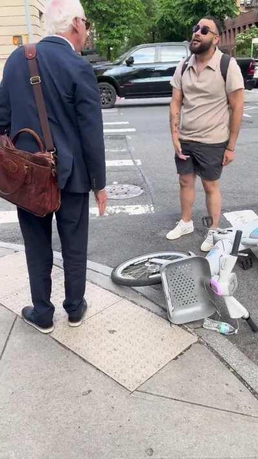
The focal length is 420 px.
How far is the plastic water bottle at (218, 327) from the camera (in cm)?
284.6
